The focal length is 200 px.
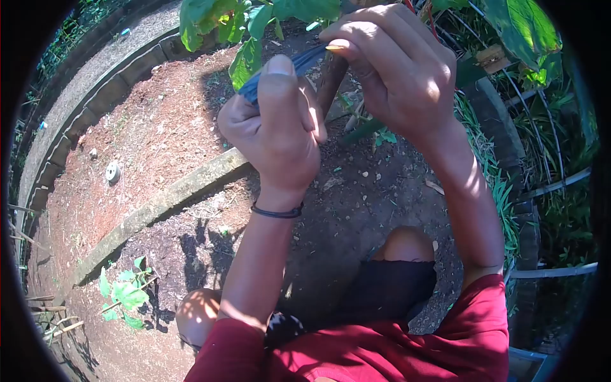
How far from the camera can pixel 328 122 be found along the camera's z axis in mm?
732

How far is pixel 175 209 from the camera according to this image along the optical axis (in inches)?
23.50

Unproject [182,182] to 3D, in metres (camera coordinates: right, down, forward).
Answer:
(-0.439, -0.048, 0.577)

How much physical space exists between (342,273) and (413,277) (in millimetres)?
462

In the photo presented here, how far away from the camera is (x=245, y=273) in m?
0.211

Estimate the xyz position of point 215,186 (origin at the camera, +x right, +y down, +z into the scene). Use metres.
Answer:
(-0.341, -0.035, 0.663)

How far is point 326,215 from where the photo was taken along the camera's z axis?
0.751 meters

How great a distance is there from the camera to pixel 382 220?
792mm

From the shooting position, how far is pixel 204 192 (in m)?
0.647

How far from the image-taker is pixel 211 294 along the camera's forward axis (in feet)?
0.968

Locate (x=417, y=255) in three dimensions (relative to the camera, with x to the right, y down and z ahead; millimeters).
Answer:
(199, 109, 307)

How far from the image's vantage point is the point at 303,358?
0.736ft

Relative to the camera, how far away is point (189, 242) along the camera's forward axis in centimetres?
61.0

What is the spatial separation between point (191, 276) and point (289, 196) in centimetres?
66.0

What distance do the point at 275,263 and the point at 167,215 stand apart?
0.605 metres

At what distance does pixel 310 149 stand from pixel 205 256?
0.682 meters
